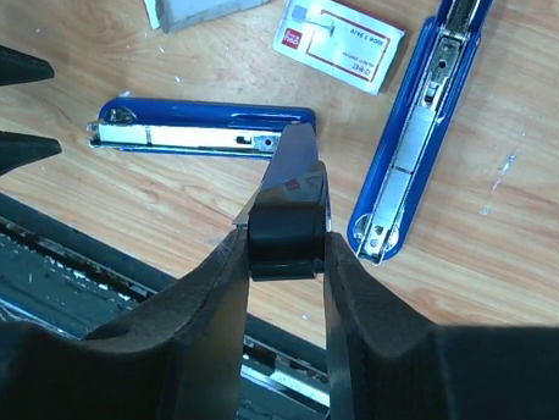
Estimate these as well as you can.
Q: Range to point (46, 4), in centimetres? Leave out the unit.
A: 32.2
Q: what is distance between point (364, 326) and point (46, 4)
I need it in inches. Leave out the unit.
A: 13.4
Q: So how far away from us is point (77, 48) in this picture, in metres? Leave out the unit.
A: 0.327
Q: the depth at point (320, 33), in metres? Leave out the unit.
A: 0.264
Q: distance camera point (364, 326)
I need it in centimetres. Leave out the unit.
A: 7.7
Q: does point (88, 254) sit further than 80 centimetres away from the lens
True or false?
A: False
